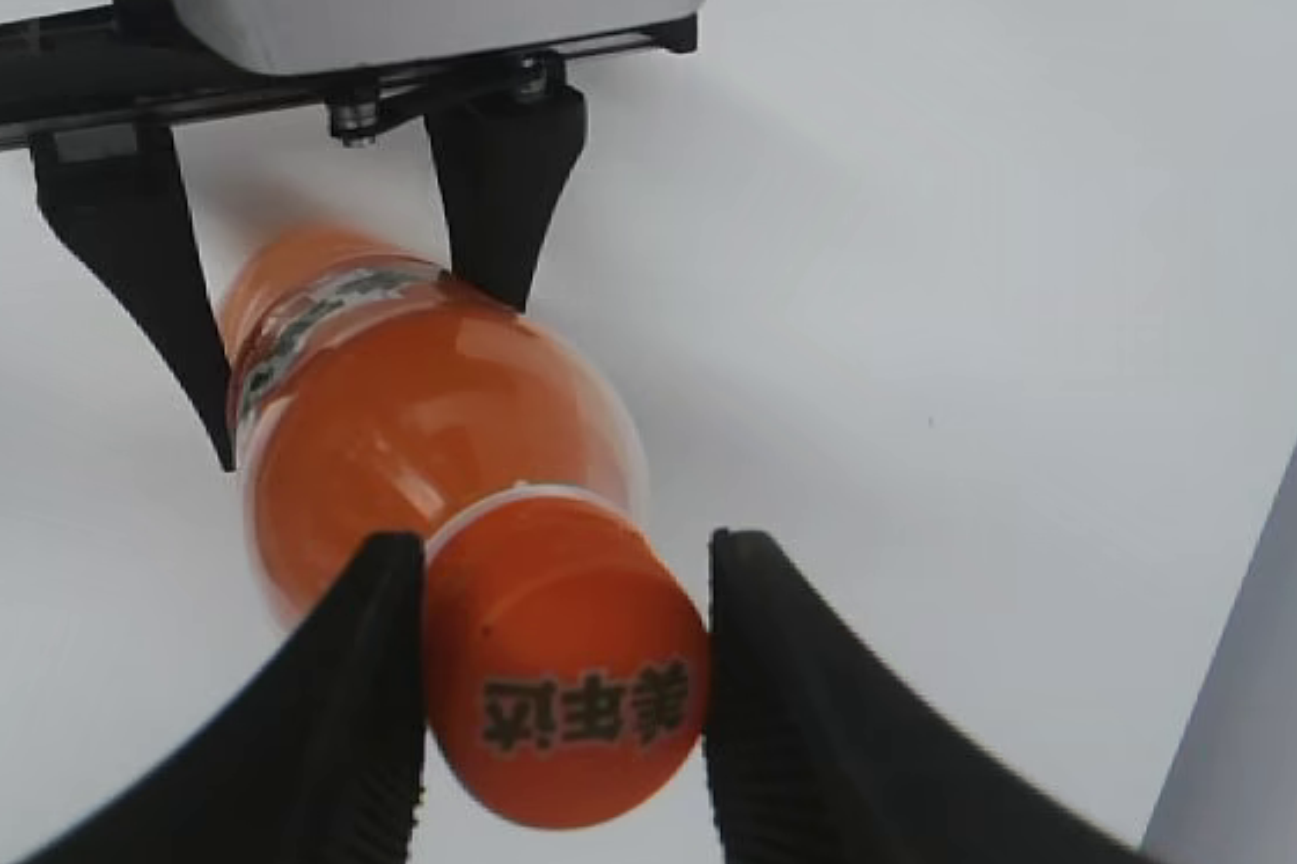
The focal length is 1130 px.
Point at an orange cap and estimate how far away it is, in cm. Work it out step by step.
Pixel: (563, 642)
Edges: (566, 496), (566, 828)
Size in pixels = 828 − 496 = 332 px
True size ≈ 3.3 cm
Depth = focal length × true size ÷ size in pixels = 1130 × 3.3 ÷ 332 = 11.2 cm
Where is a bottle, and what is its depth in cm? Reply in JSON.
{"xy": [399, 404], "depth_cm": 15.5}
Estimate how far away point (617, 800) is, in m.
0.115
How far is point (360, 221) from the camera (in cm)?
33.9
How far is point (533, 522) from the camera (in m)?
0.118
